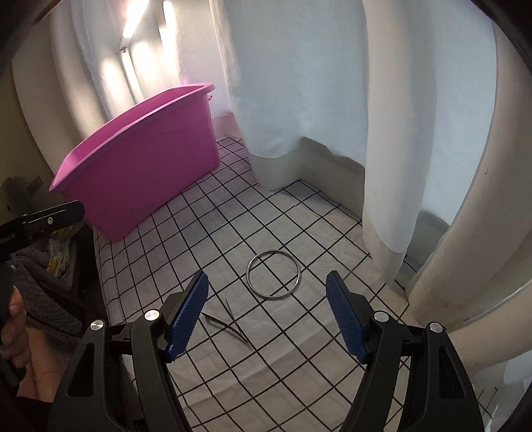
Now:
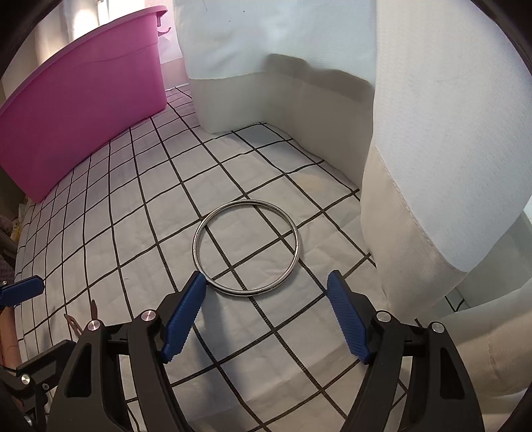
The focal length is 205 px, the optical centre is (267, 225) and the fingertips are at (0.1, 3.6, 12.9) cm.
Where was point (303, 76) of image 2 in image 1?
[326, 156]
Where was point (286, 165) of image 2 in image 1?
[321, 211]
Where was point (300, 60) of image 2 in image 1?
[323, 146]
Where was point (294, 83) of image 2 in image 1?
[320, 159]
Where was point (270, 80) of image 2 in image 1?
[303, 154]
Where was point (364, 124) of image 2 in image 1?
[362, 187]
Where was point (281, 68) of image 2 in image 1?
[310, 147]
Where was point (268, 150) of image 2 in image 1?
[308, 201]
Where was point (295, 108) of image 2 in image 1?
[321, 173]
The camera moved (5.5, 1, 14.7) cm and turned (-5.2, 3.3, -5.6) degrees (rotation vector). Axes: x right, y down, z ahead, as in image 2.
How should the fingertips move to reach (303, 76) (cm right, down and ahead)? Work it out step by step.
In image 1: (326, 156)
Lens distortion: too large to triangulate
Estimated depth ≈ 16.4 cm
Right of the camera ≈ 3.6 cm
Down from the camera ≈ -15.0 cm
Offset = (right, down, depth) − fingertips = (3.6, -15.0, 16.4) − (0.1, 3.6, 12.9) = (3.5, -18.6, 3.5) cm
If I closed now, would that point be between the fingertips? no
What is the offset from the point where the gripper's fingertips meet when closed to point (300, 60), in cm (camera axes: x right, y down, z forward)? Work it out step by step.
In image 1: (323, 146)
Lens distortion: too large to triangulate
Estimated depth ≈ 15.4 cm
Right of the camera ≈ 3.3 cm
Down from the camera ≈ -16.6 cm
Offset = (right, down, depth) − fingertips = (3.3, -16.6, 15.4) − (0.1, 3.6, 12.9) = (3.2, -20.2, 2.5) cm
If I closed now, would that point be between the fingertips? no
